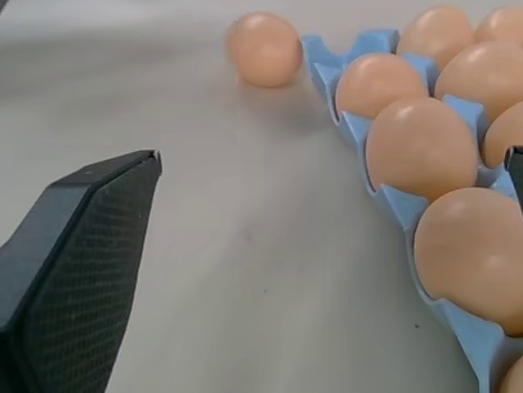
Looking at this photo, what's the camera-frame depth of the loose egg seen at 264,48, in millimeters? roughly 283 mm
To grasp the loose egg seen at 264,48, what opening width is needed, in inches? roughly 1.7 in
